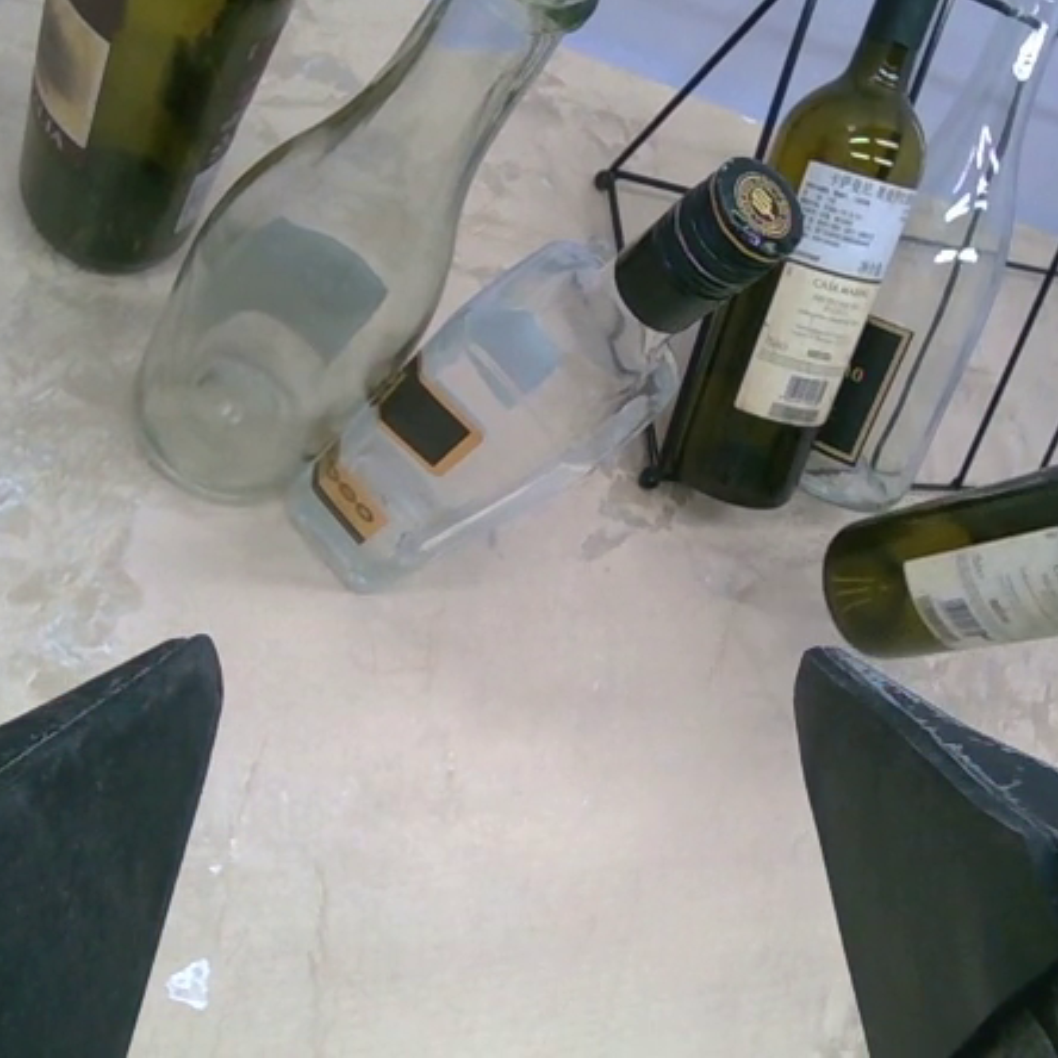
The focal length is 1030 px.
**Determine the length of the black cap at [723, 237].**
approximately 0.05 meters

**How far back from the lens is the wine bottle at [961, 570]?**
approximately 0.46 meters

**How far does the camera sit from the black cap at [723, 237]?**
approximately 0.26 meters

